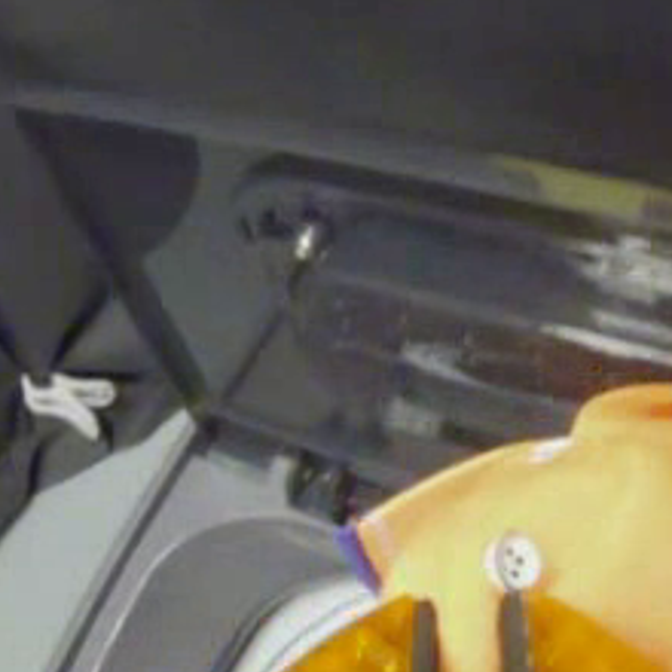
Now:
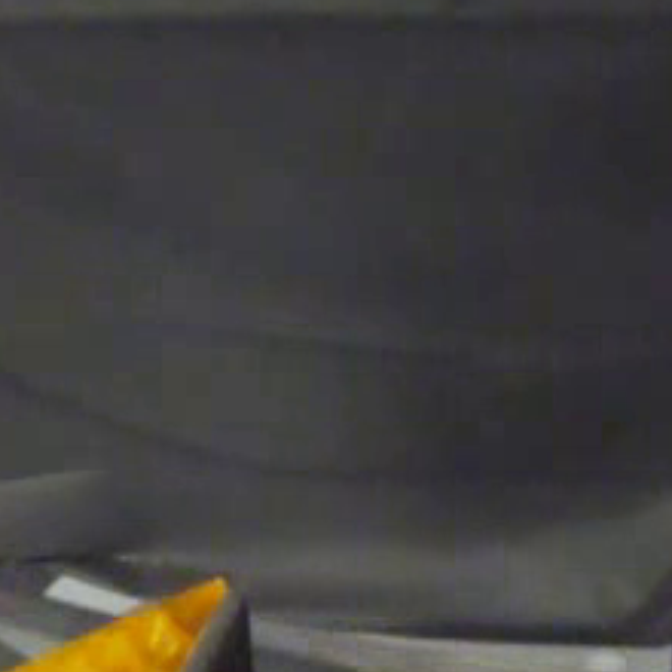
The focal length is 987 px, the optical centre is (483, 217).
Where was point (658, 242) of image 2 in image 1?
out of view
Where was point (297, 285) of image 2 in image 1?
[475, 80]
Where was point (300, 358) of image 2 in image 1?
[468, 166]
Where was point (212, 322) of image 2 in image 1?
[389, 118]
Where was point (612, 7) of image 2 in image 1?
out of view
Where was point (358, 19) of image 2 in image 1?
out of view
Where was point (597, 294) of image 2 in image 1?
out of view
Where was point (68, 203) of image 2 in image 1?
out of view
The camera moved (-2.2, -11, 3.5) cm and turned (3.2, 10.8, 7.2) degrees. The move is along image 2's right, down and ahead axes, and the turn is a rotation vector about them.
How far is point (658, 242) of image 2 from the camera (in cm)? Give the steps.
In image 1: out of view, so can't triangulate
Depth by eye ≈ 54.7 cm
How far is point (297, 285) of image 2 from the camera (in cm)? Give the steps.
In image 1: (475, 80)
Lens distortion: too large to triangulate
Depth by eye ≈ 61.7 cm
